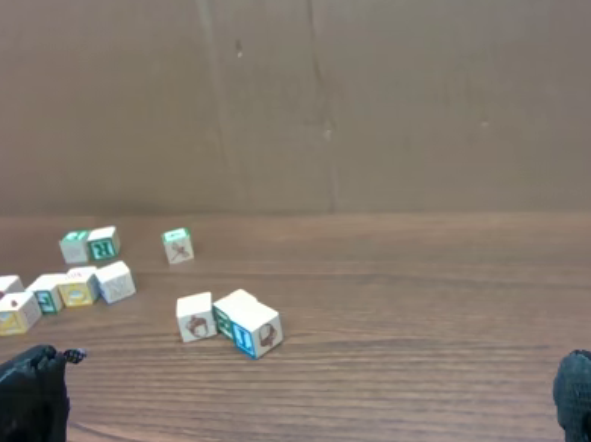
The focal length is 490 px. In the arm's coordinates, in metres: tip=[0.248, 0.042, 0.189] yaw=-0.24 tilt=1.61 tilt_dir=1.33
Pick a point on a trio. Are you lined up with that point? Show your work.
Trio: pixel (231, 321)
Spot straight below the gripper: below the image
Gap right in the image ≈ -0.103 m
Gap up in the image ≈ 0.272 m
Image right, in the arm's axes = (cos(yaw), sin(yaw)) = (cos(-0.24), sin(-0.24)) = (0.971, -0.238)
Image up, in the arm's axes = (-sin(yaw), cos(yaw)) = (0.238, 0.971)
Move = gap right * image right + gap up * image up = -0.103 * (0.971, -0.238) + 0.272 * (0.238, 0.971) = (-0.035, 0.289) m
Goal = tip + move = (0.248, 0.042) + (-0.035, 0.289) = (0.213, 0.331) m
Length of the move = sqrt((-0.035)^2 + 0.289^2) = 0.291 m
Lined up (within 0.02 m)? 0.291 >= 0.02, so no
